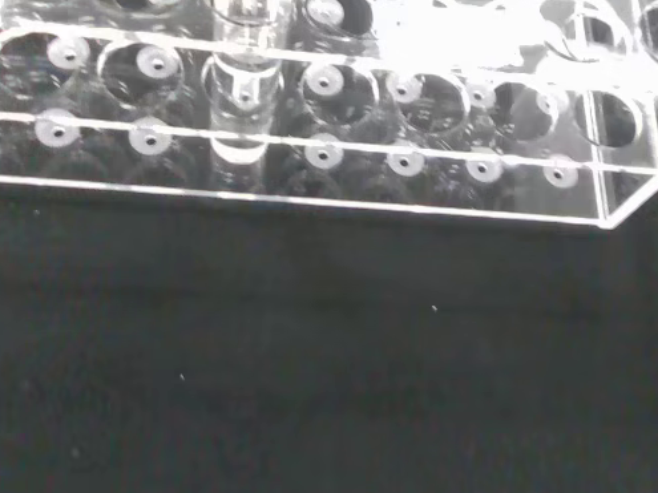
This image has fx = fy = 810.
The estimated depth of the surface at (35,233) from the camera is 8.5 in.
In camera coordinates, the surface at (445,116) has a depth of 8.2 in.
The distance separating the surface at (445,116) and the surface at (299,205) is roughly 1.9 in.
